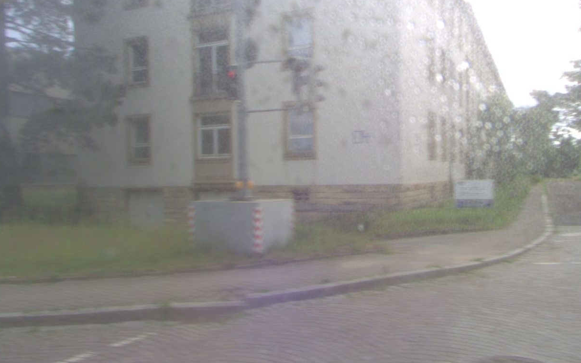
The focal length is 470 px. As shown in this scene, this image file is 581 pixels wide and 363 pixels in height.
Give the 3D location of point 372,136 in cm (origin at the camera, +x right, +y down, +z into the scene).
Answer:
(308, -163, 1732)

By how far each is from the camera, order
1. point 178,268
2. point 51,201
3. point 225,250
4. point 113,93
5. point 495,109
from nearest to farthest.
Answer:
point 178,268 → point 225,250 → point 113,93 → point 51,201 → point 495,109

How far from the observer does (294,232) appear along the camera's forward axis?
9465mm

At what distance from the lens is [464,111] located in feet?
98.1

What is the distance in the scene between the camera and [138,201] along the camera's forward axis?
23.6 m

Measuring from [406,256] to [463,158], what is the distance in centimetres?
2306

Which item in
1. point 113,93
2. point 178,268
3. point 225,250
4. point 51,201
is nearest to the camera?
point 178,268

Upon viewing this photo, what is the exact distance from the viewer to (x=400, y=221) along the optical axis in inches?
556

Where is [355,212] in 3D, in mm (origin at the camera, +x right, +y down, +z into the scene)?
(2488, 1133, 17619)

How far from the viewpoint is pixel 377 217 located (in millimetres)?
15302

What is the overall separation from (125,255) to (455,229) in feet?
28.0

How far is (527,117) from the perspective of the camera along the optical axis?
31.2m

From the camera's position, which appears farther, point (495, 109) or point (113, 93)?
point (495, 109)

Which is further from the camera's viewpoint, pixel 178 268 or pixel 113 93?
pixel 113 93

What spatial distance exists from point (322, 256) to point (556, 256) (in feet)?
14.9

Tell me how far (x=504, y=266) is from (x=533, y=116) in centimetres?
2729

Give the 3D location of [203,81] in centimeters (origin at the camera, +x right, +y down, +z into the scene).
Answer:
(-386, -433, 2177)

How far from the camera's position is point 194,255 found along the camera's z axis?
8313 mm

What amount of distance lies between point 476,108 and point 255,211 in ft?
106

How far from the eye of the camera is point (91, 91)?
1935 cm

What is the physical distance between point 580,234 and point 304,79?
8.40 meters

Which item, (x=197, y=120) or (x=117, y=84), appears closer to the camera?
(x=197, y=120)

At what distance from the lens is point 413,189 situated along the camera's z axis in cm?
1807
